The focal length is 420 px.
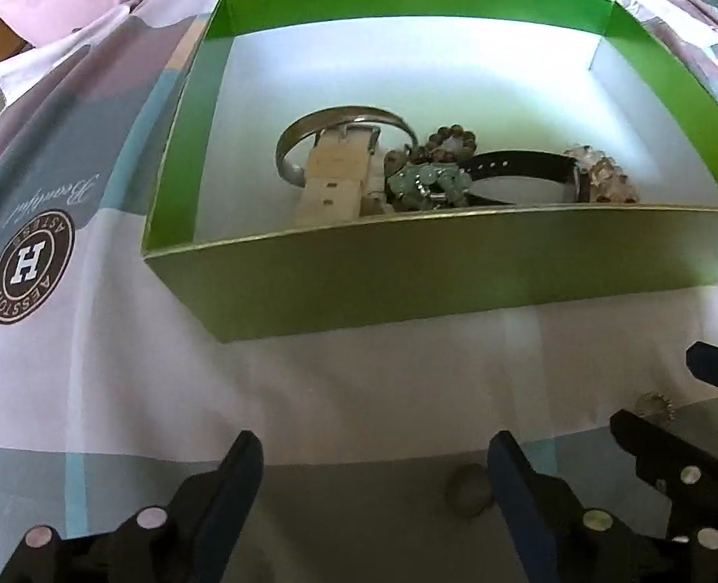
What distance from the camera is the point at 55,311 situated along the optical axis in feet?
0.62

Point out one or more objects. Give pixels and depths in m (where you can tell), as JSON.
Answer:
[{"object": "green box", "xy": [441, 278], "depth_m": 0.147}, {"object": "pale bead bracelet", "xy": [604, 170]}, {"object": "dark ring", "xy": [468, 491]}, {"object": "patterned bedsheet", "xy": [34, 252], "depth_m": 0.210}, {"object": "black watch", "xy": [521, 168], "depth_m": 0.204}, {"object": "silver bangle", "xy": [305, 126]}]

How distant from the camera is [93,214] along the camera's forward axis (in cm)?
21.9

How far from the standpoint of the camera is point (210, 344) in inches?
6.95

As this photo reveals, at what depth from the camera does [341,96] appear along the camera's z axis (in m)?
0.25

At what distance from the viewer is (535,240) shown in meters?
0.13

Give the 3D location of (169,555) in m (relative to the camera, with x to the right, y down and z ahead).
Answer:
(-0.038, 0.051, 0.064)

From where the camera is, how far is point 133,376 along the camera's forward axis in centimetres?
16.9

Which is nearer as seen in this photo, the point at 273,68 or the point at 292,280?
the point at 292,280

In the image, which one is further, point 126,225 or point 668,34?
point 668,34

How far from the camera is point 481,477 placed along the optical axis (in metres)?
0.15

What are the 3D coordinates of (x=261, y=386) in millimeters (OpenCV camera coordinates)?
(-41, 39, 167)

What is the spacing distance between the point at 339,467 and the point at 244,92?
0.24 m

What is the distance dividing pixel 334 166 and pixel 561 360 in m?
0.12

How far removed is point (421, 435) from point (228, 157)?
182 mm

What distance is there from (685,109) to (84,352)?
36.7cm

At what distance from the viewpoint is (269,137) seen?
0.774 feet
